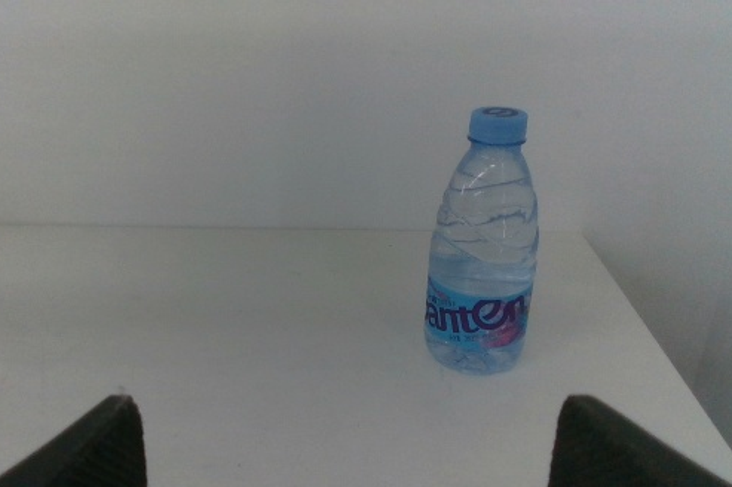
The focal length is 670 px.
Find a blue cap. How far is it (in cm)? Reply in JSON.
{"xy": [499, 128], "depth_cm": 37.8}
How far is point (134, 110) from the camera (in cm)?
60.9
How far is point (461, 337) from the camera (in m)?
0.425
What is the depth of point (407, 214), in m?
0.642
